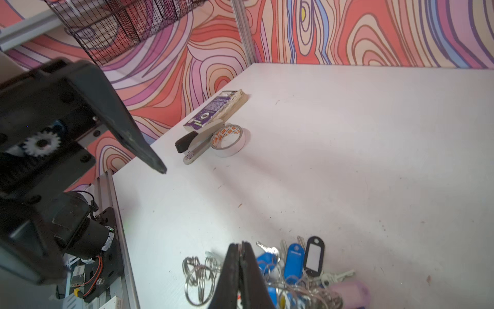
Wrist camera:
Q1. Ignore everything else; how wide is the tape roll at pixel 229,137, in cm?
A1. The tape roll at pixel 229,137: about 8.5 centimetres.

